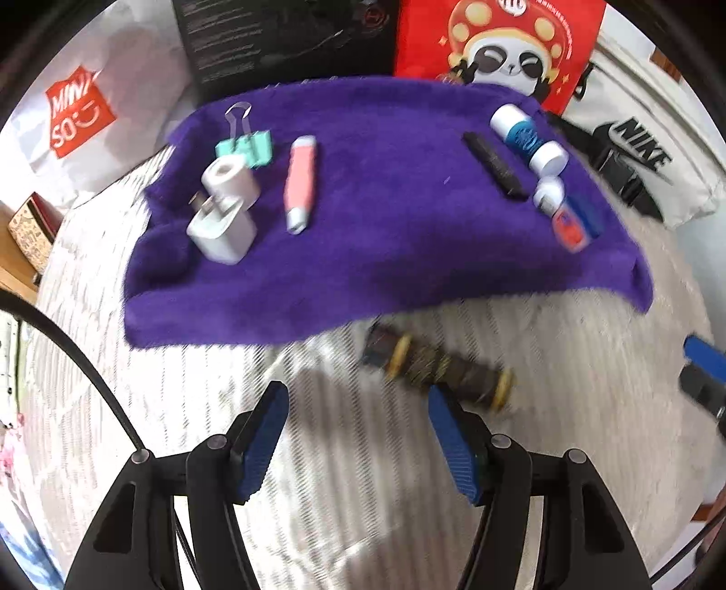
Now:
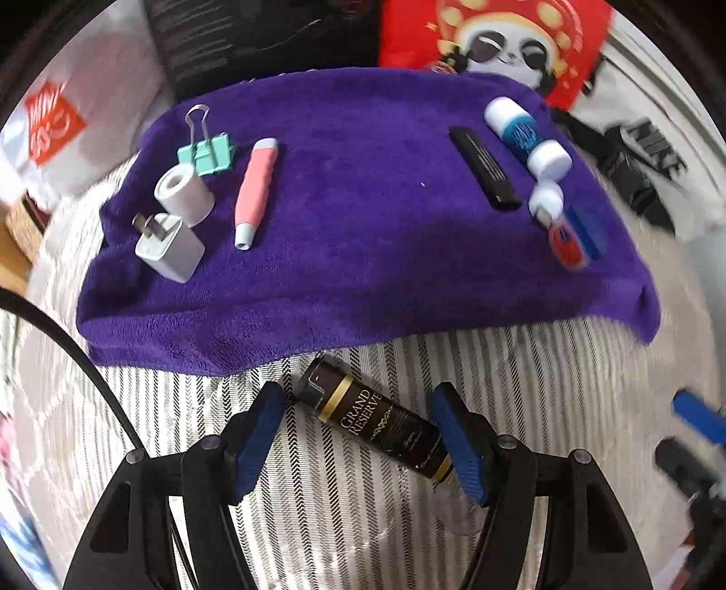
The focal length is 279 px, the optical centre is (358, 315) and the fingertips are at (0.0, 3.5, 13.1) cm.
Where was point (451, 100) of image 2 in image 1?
[461, 108]
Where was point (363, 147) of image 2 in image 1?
[389, 148]
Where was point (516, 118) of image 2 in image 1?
[519, 124]
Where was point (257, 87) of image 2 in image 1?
[282, 92]
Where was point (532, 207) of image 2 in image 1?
[536, 199]
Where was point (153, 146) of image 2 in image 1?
[191, 139]
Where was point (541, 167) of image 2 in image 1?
[541, 165]
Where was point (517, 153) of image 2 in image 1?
[520, 153]
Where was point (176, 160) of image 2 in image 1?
[215, 154]
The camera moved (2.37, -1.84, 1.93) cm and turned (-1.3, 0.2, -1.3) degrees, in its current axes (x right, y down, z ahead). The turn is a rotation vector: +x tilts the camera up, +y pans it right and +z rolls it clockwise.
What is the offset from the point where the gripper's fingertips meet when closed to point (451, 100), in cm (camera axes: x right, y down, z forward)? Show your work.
In image 1: (461, 108)
Lens distortion: too large to triangulate
Depth by eye ≈ 17.6 cm
Right of the camera ≈ 8.0 cm
Down from the camera ≈ -18.4 cm
Offset = (right, down, depth) - fingertips = (8.0, -18.4, 17.6) - (0.0, 3.5, 13.1) = (8.0, -21.9, 4.5) cm
Between the fingers? no
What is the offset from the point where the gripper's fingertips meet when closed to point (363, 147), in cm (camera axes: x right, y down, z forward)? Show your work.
In image 1: (389, 148)
Lens distortion: too large to triangulate
Depth by eye ≈ 16.5 cm
Right of the camera ≈ 0.3 cm
Down from the camera ≈ -11.4 cm
Offset = (right, down, depth) - fingertips = (0.3, -11.4, 16.5) - (0.0, 3.5, 13.1) = (0.3, -14.9, 3.4) cm
Between the fingers? no
